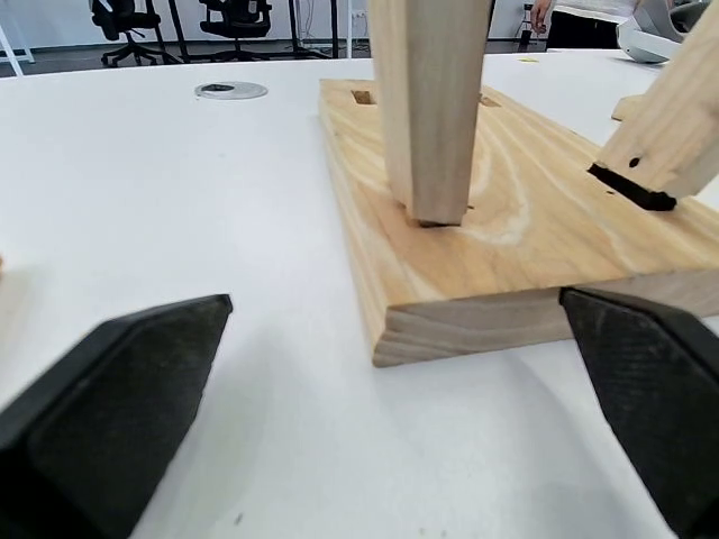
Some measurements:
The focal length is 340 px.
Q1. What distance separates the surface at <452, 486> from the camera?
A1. The surface at <452, 486> sits 3.4 in from the camera.

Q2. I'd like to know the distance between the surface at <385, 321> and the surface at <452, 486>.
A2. The direct distance between the surface at <385, 321> and the surface at <452, 486> works out to 1.8 in.

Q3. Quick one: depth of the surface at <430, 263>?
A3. From where the picture was taken, the surface at <430, 263> is about 4.3 in away.

